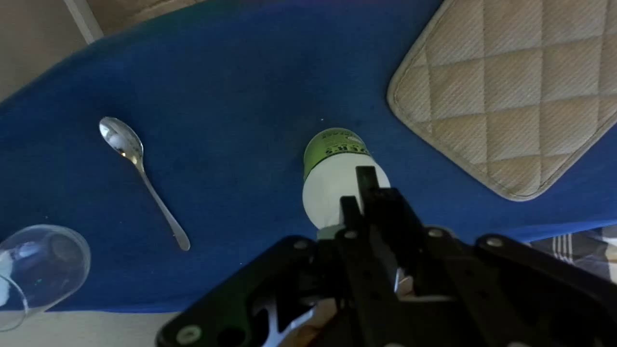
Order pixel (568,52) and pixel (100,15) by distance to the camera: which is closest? pixel (568,52)
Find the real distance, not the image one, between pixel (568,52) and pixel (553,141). 0.085 meters
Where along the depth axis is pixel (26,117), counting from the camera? 0.383 meters
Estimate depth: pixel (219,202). 0.406 meters
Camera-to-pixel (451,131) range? 0.362 meters
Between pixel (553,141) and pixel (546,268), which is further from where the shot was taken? pixel (553,141)
